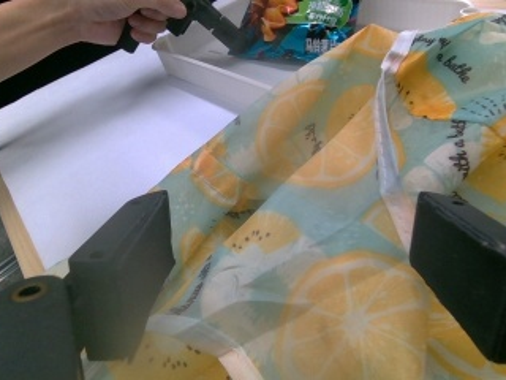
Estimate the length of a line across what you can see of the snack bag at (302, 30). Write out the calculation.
Physical span: about 12.3 cm
Edge pixels: (244, 30), (353, 30)
Span in the image = 353 - 244 = 109 px
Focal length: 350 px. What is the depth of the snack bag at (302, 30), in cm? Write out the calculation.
Depth = focal length * physical span / span in the image = 350 * 12.3 / 109 = 39.5 cm
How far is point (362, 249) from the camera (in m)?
0.113
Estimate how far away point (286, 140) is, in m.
0.176
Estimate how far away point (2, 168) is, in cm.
38.2
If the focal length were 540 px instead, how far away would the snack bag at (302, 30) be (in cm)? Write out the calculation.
Depth = focal length * physical span / span in the image = 540 * 12.3 / 109 = 60.9 cm
